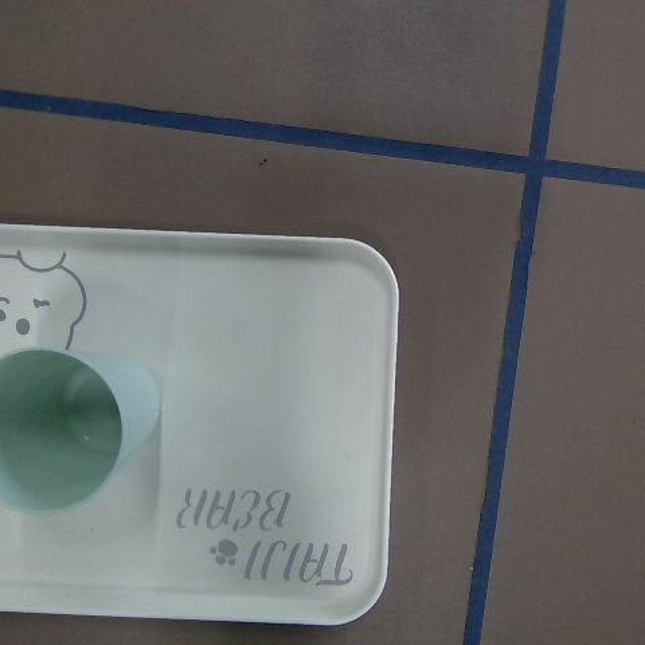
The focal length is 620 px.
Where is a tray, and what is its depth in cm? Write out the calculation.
Location: (250, 513)
Edges: (152, 615), (168, 233)
Size in pixels = √((168 - 152)² + (615 - 233)²) = 382 px
Actual size ≈ 22.2 cm
Distance from the camera = focal length · actual size / size in pixels = 620 · 22.2 / 382 = 36.0 cm
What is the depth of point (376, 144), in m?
0.365
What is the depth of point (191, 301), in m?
0.363
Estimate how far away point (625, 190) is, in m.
0.367
